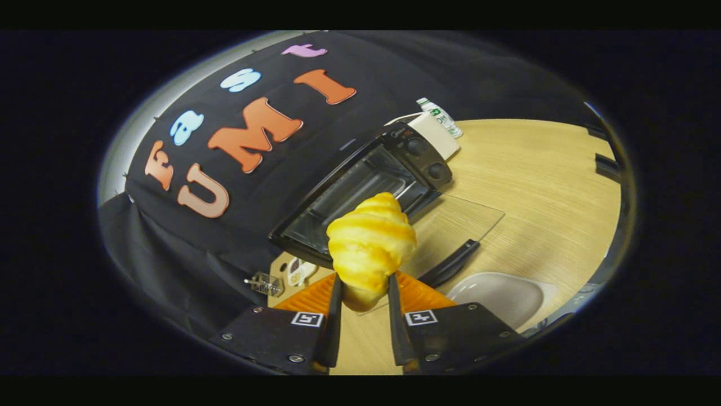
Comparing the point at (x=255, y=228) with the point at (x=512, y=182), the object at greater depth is the point at (x=255, y=228).
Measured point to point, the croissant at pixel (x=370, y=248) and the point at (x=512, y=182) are 30.7 cm apart.
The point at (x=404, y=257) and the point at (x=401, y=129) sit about 25.9 cm from each other.
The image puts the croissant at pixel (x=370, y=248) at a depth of 12.5 cm.
